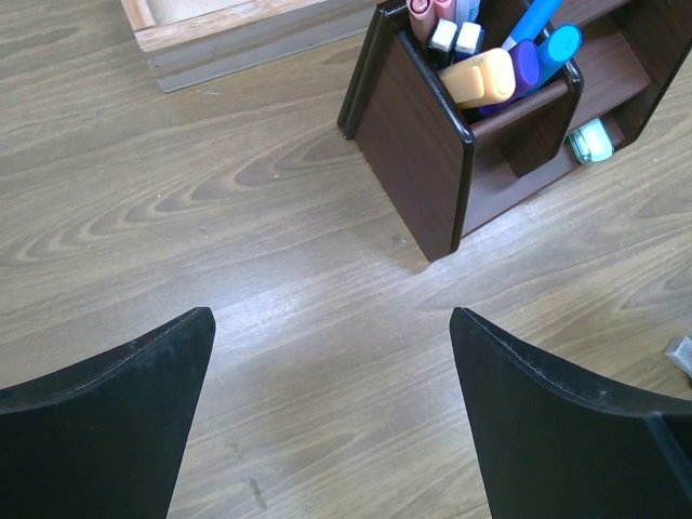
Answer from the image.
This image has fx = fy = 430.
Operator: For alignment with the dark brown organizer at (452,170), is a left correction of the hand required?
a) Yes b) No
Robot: b
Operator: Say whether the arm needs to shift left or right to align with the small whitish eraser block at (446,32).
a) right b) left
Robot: a
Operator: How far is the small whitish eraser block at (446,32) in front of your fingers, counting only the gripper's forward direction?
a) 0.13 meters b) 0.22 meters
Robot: a
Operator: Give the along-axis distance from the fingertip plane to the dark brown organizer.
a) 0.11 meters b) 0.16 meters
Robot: a
